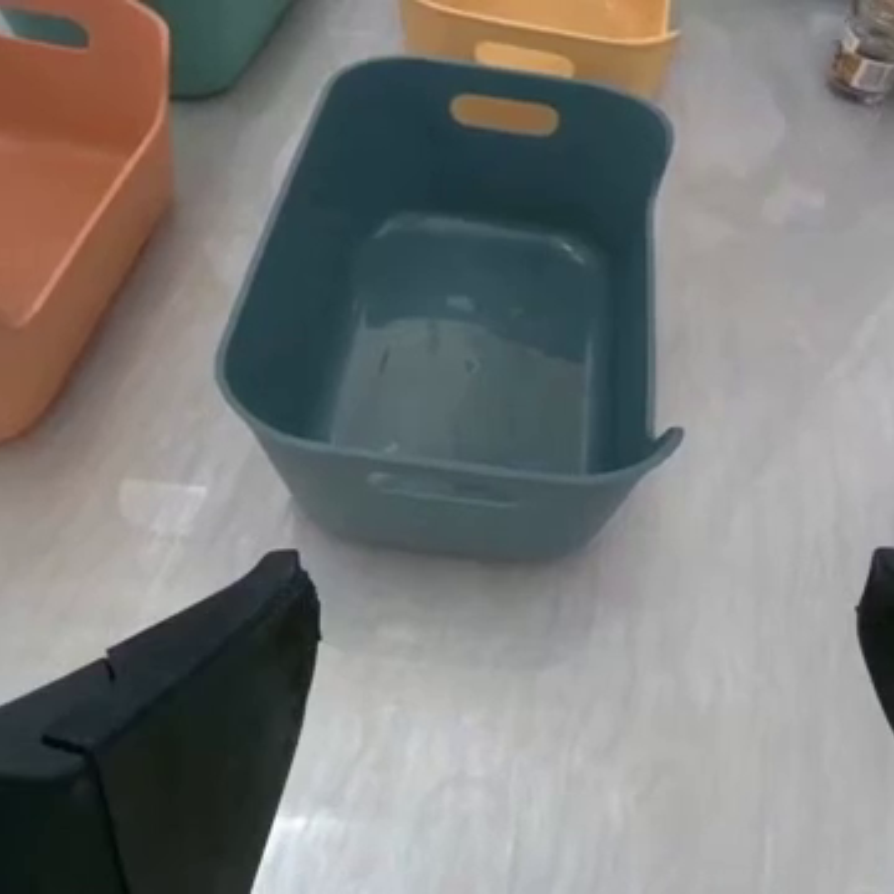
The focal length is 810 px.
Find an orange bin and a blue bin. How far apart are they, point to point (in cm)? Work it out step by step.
Orange bin: at (602, 40), depth ≈ 36.5 cm
Blue bin: at (438, 351), depth ≈ 35.0 cm
Difference across the image ≈ 16.2 cm
Depth difference = 36.5 − 35.0 = 1.5 cm
Distance = √(difference across the image² + depth difference²) = √(16.2² + 1.5²) = 16.3 cm
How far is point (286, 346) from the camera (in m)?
0.296
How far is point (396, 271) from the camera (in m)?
0.372
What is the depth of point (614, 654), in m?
0.286
